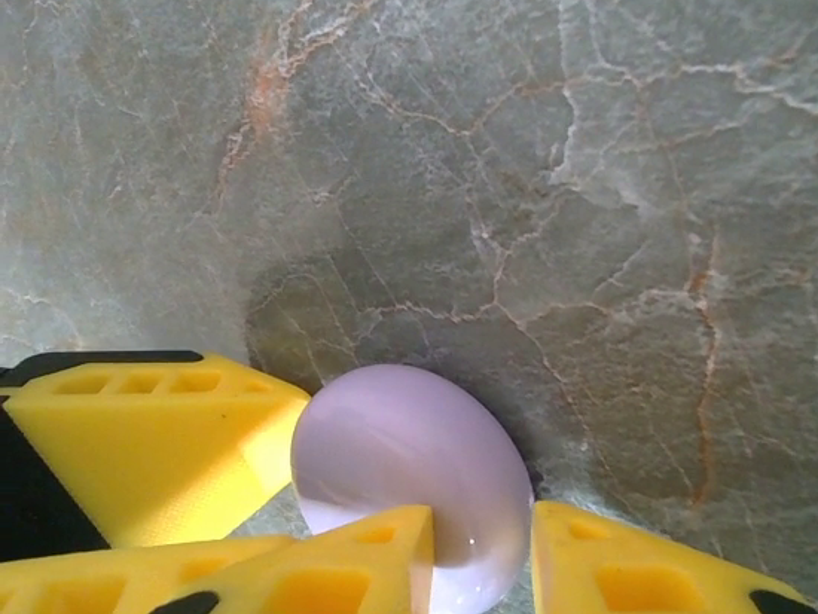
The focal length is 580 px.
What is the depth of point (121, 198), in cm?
15.3
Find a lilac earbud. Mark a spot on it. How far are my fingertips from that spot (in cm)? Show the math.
Where the fingertips would meet: pixel (484, 527), depth: about 9.3 cm
Lilac earbud: pixel (391, 436), depth: about 9.3 cm
Ahead = object depth - fingertip depth = 9.3 - 9.3 = 0.0 cm
Right of the fingertips: about -1.5 cm
Down from the fingertips: about -1.5 cm
Straight-line distance = sqrt(ahead^2 + right^2 + down^2) = sqrt(0.0^2 + (-1.5)^2 + (-1.5)^2) = 2.1 cm
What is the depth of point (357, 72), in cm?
9.4
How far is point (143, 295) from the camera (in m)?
0.167
